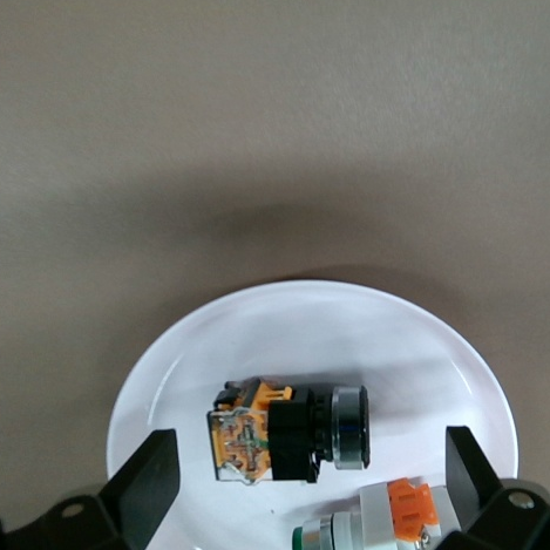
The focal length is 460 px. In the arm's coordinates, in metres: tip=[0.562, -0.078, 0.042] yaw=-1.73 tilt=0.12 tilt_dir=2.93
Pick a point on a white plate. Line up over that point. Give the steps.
White plate: pixel (311, 330)
Spot straight below the gripper: (317, 373)
Offset right in the image ≈ -0.002 m
Offset up in the image ≈ 0.023 m
Image right, in the arm's axes = (cos(yaw), sin(yaw)) = (cos(-1.73), sin(-1.73)) = (-0.159, -0.987)
Image up, in the arm's axes = (-sin(yaw), cos(yaw)) = (0.987, -0.159)
Move = offset right × image right + offset up × image up = -0.002 × (-0.159, -0.987) + 0.023 × (0.987, -0.159) = (0.023, -0.002) m
Target = tip + move = (0.562, -0.078) + (0.023, -0.002) = (0.585, -0.080) m
Length of the move = √(0.023² + (-0.002)²) = 0.023 m
Lined up to begin with (within 0.02 m)? 0.023 ≥ 0.02, so no
